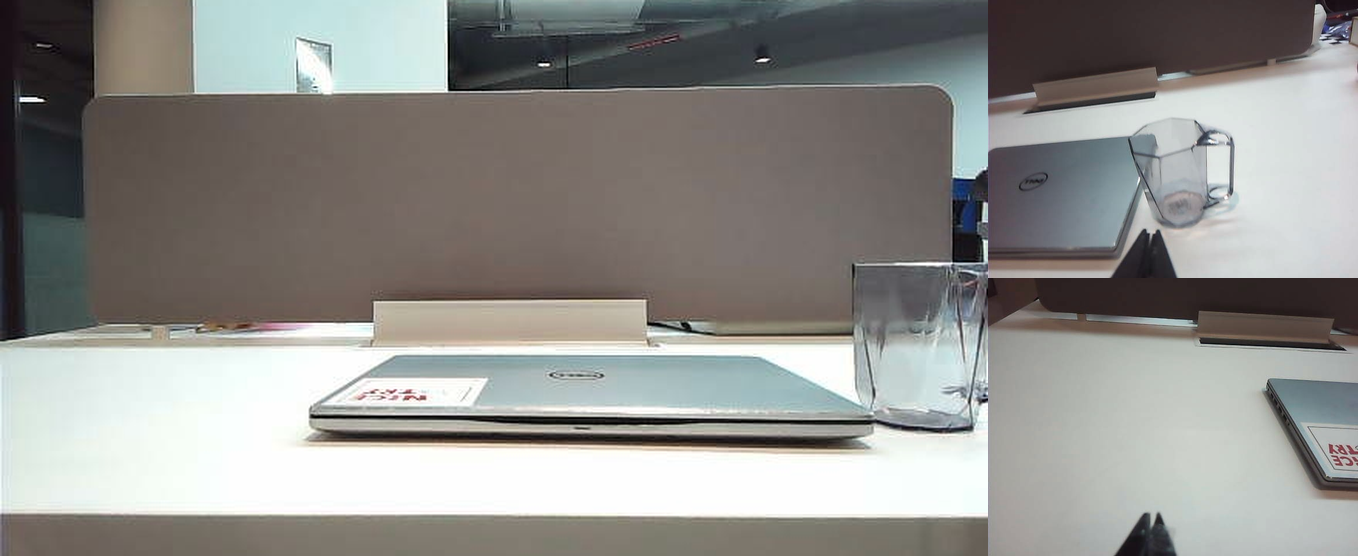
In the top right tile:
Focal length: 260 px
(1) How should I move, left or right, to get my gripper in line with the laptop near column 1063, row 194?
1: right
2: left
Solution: 2
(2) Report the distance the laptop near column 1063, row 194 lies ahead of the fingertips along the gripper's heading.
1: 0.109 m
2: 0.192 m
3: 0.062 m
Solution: 2
